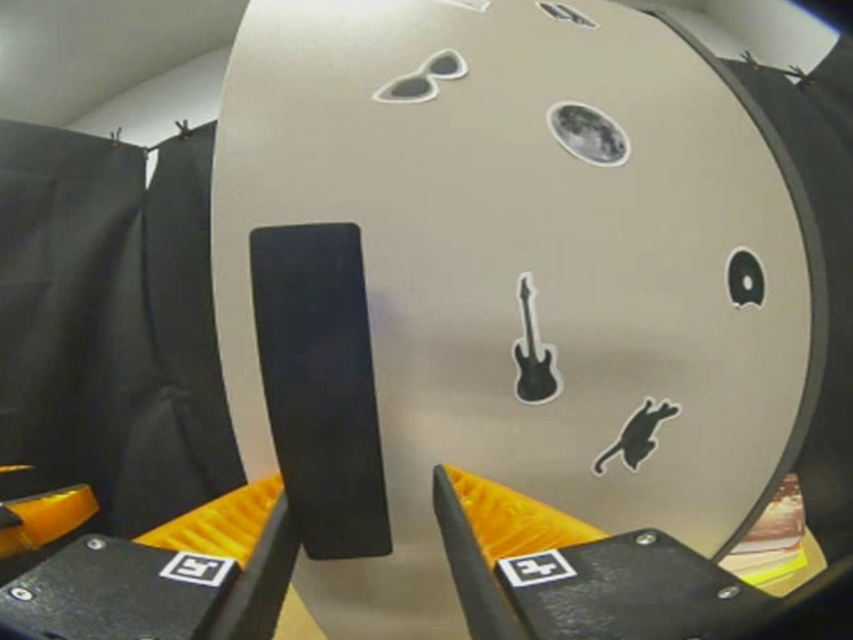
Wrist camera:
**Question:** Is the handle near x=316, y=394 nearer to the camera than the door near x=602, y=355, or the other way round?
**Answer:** the handle

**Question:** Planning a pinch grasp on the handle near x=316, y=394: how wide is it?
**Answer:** ~35 mm

